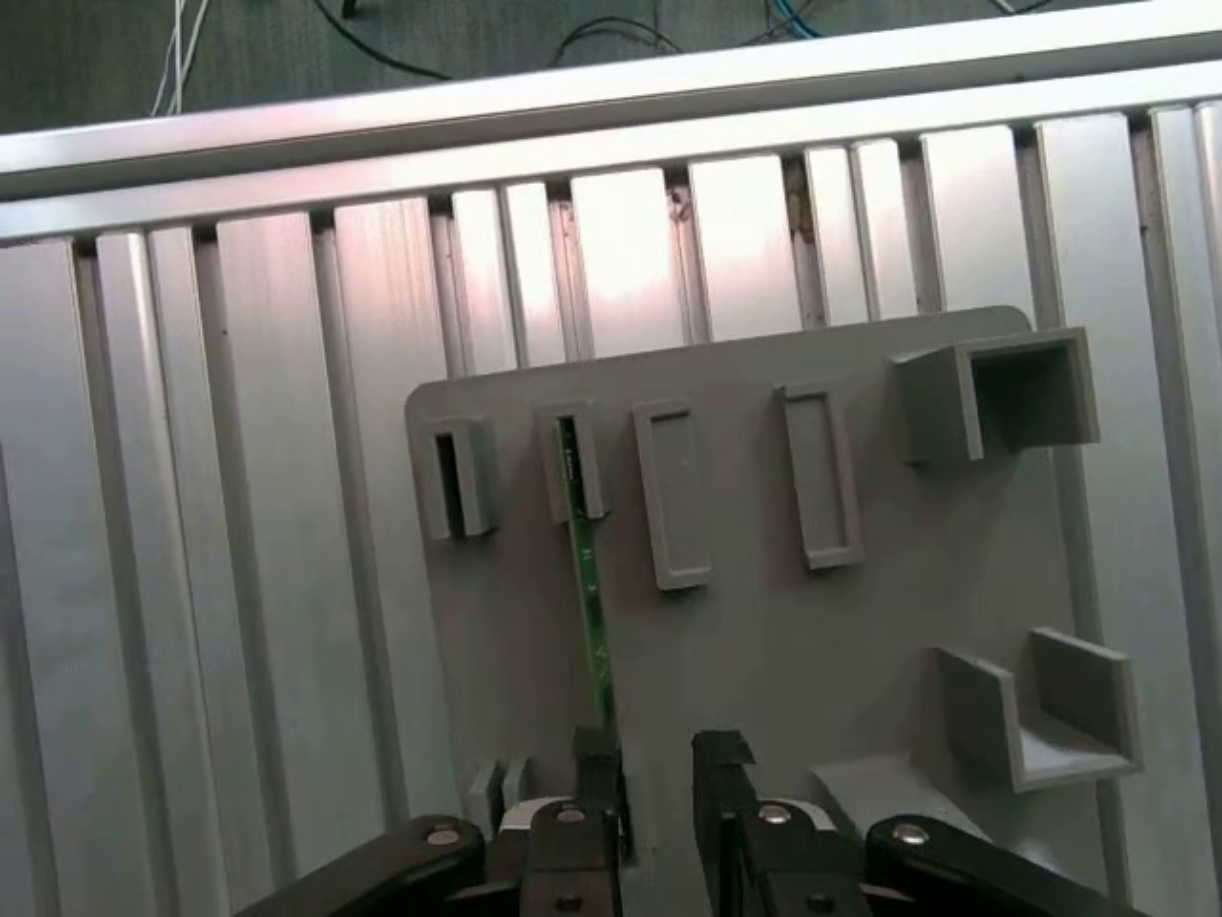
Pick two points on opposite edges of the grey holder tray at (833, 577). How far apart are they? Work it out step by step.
Actual span ≈ 20.5 cm
Edges: (446, 674), (1069, 592)
Span in pixels = √((1069 - 446)² + (674 - 592)²) = 628 px
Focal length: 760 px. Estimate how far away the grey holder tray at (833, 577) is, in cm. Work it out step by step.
Depth = focal length · actual span / span in pixels = 760 · 20.5 / 628 = 24.8 cm
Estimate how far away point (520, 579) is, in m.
0.244
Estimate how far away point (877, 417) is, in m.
0.245
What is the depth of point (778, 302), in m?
0.252
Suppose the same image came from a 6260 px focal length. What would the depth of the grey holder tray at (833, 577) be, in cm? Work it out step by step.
Depth = focal length · actual span / span in pixels = 6260 · 20.5 / 628 = 204.3 cm
